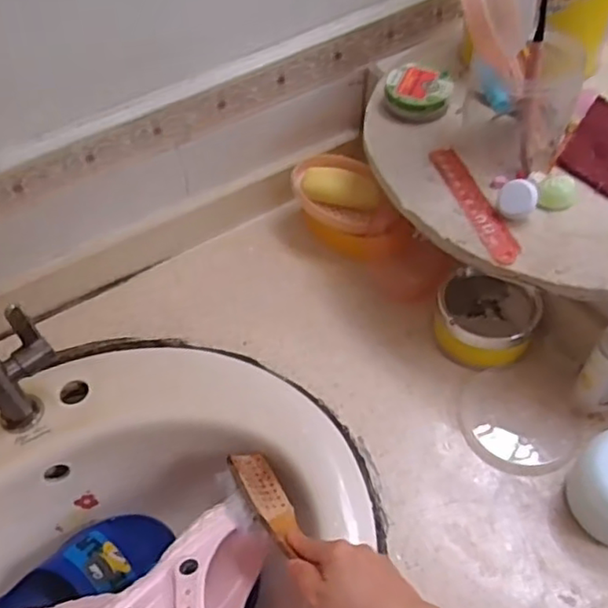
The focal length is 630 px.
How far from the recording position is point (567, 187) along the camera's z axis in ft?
1.88

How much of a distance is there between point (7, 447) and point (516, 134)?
563 millimetres

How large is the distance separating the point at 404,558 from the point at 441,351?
218 millimetres

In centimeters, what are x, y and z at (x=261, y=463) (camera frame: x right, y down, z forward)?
(-4.0, 15.1, 58.2)

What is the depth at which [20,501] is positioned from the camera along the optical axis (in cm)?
59.9

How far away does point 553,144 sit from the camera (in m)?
0.62

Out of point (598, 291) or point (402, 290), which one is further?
point (402, 290)

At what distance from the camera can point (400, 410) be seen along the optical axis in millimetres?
612

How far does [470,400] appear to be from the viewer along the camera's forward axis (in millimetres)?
613

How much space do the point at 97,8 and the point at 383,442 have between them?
1.634ft

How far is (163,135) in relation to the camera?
2.232 feet

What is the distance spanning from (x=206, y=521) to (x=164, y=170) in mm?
382

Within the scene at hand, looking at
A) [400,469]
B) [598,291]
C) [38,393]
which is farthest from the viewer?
[38,393]

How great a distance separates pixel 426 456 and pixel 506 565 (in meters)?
0.12

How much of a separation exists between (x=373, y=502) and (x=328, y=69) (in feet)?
1.60

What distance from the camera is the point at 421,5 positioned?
0.76 m

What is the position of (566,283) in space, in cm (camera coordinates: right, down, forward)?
(21.7, -1.5, 52.4)

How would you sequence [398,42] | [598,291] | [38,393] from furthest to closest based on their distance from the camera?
[398,42], [38,393], [598,291]

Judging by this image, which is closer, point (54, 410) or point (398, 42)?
point (54, 410)

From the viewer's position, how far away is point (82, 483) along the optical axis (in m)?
0.63

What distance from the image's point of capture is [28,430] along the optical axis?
23.77 inches

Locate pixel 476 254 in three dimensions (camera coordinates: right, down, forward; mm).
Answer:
(146, -41, 540)
